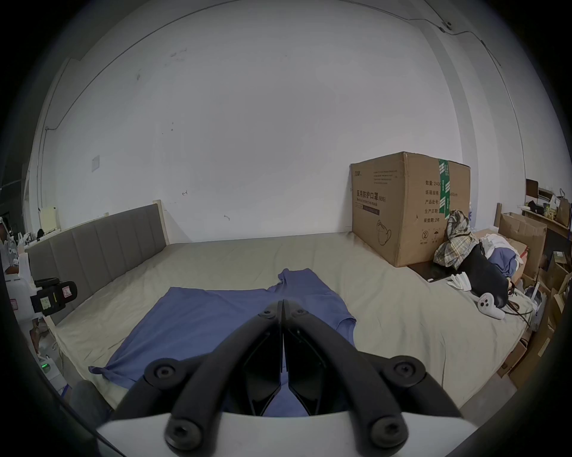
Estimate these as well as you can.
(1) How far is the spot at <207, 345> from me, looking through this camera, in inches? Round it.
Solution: Roughly 13 in.
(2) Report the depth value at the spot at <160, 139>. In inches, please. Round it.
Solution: Roughly 40 in from the viewpoint.
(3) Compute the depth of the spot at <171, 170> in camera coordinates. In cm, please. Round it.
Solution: Approximately 109 cm.
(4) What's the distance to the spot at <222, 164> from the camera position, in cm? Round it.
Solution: About 110 cm from the camera.
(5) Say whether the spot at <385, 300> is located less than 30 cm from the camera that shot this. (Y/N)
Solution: N
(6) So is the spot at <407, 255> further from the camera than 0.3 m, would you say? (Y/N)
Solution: Y
